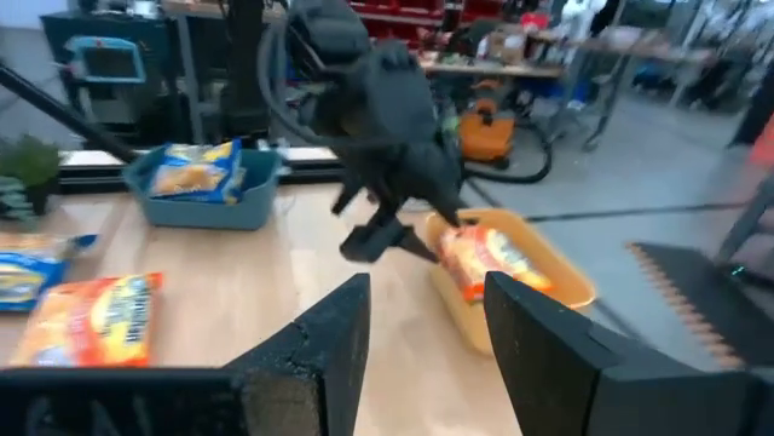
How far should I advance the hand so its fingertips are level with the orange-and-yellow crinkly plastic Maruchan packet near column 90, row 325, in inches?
Roughly 8.4 inches.
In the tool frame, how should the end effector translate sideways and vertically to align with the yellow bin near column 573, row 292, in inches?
Right: 7.6 inches; down: 6.7 inches.
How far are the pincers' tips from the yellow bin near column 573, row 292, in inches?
Roughly 14.9 inches.
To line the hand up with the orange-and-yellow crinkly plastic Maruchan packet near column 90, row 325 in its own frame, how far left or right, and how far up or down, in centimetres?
Left: 29.4 centimetres; down: 16.6 centimetres.
